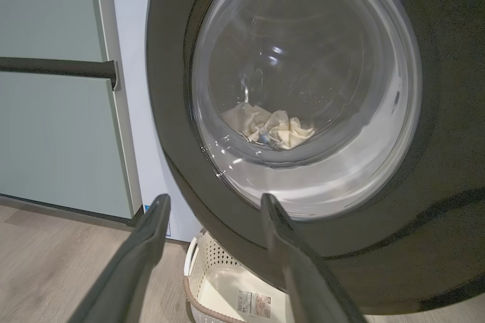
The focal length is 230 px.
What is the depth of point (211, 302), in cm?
55.2
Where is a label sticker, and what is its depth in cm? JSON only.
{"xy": [254, 301], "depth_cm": 55.7}
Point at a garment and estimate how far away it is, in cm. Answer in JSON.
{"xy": [275, 130], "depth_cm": 53.3}
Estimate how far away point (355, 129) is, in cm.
42.1
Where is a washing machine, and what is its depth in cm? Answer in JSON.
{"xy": [389, 74], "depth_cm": 35.9}
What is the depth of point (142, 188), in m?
0.587
